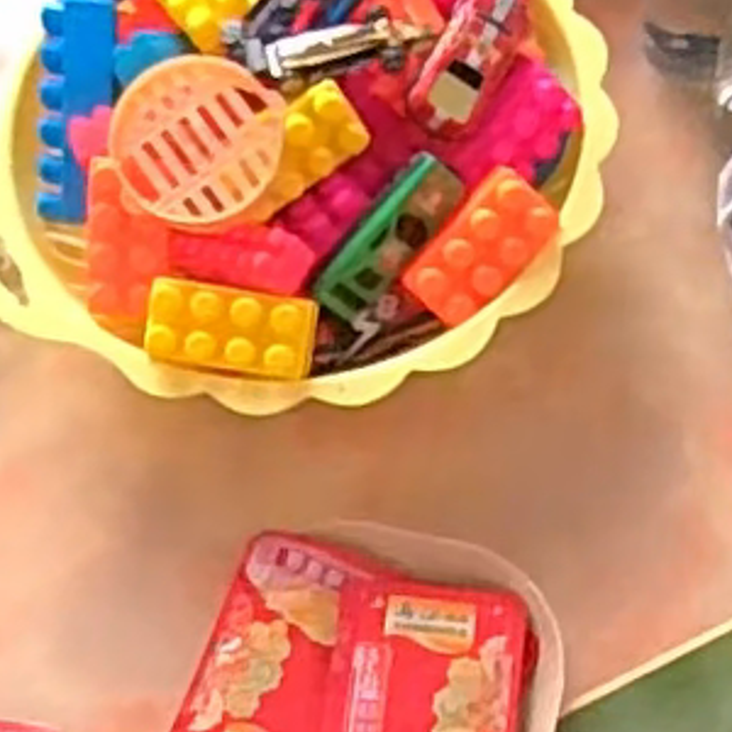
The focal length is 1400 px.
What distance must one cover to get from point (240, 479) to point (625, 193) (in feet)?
0.69

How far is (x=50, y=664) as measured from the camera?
553 millimetres

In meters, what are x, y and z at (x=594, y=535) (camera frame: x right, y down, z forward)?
(0.090, 0.067, 0.544)

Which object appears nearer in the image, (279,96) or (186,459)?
(279,96)

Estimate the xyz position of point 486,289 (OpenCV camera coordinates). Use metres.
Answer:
(0.045, -0.029, 0.521)

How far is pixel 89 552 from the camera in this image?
570 millimetres

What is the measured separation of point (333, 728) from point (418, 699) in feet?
0.11

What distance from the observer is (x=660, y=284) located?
0.59m

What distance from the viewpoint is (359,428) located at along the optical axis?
57.6 cm

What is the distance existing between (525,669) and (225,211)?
7.88 inches

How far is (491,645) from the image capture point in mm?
517

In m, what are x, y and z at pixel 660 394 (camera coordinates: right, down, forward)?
(0.120, 0.011, 0.564)

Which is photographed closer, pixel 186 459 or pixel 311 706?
pixel 311 706

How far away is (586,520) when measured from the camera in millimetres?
547

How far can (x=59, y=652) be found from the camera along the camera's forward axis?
55.5 cm

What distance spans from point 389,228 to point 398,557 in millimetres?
125

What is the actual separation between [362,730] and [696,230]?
254 mm

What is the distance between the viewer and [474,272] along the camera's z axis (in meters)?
0.52

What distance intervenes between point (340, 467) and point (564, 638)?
114 millimetres

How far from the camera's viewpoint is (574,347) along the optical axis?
57.8cm
